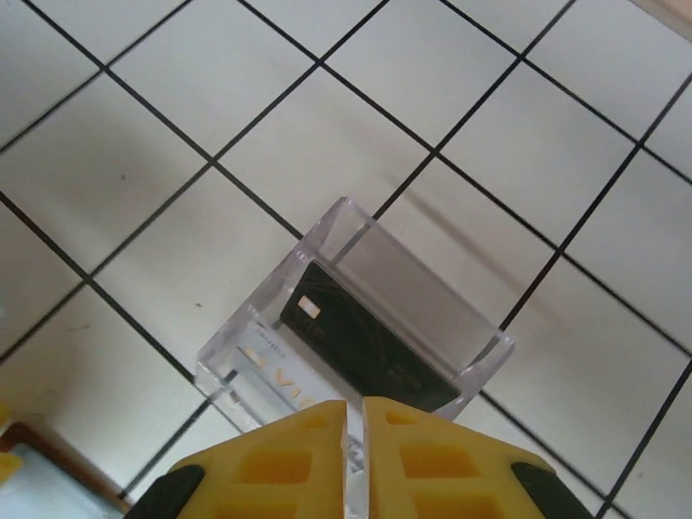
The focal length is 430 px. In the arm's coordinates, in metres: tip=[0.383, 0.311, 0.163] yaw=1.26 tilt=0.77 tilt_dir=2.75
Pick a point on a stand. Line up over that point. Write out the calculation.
Stand: at (422, 290)
Going straight down, the gripper lands at: (333, 407)
Gap right in the picture ≈ 0.053 m
Gap up in the picture ≈ 0.064 m
Picture right, in the arm's axes = (cos(yaw), sin(yaw)) = (cos(1.26), sin(1.26)) = (0.306, 0.952)
Picture up, in the arm's axes = (-sin(yaw), cos(yaw)) = (-0.952, 0.306)
Move = gap right × picture right + gap up × picture up = 0.053 × (0.306, 0.952) + 0.064 × (-0.952, 0.306) = (-0.045, 0.070) m
Goal = tip + move = (0.383, 0.311) + (-0.045, 0.070) = (0.338, 0.381) m
Distance to move = √((-0.045)² + 0.070²) = 0.083 m
Already lined up (within 0.02 m)? 0.083 ≥ 0.02, so no
